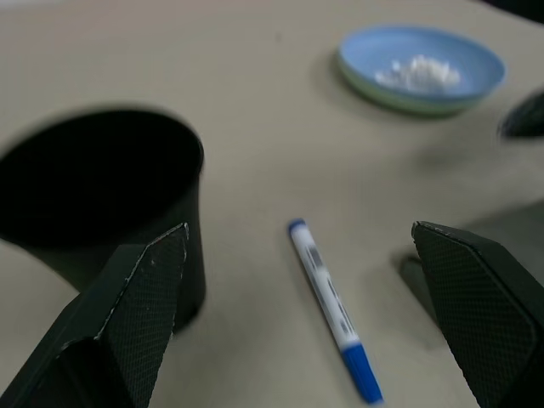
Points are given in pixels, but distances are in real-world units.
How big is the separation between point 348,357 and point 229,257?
10.1cm

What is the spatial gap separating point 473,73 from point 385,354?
0.362m

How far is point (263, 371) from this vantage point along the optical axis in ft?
0.621

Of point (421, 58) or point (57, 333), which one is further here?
point (421, 58)

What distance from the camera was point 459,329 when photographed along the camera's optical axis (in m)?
0.080

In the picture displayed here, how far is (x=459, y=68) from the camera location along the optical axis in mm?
409

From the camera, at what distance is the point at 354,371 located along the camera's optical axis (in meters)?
0.186

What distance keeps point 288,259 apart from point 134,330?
178 mm

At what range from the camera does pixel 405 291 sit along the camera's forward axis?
225 millimetres

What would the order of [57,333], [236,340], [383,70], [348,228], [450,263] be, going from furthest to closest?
[383,70], [348,228], [236,340], [450,263], [57,333]

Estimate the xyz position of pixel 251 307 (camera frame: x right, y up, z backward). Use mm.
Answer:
(-13, -64, -214)

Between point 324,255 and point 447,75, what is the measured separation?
29.9 centimetres

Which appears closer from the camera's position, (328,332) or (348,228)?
(328,332)

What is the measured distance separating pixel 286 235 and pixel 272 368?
0.308 feet

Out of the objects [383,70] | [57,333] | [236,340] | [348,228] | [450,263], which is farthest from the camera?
[383,70]

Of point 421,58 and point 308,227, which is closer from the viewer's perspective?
point 308,227

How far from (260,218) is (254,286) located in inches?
2.27

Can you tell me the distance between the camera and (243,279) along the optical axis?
0.228 metres

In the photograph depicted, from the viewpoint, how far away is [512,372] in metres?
0.061

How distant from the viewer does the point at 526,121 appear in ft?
0.689

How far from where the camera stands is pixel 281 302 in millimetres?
218

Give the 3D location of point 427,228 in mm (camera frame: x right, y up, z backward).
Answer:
(45, -6, -97)

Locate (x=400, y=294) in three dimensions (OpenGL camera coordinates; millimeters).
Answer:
(86, -59, -223)
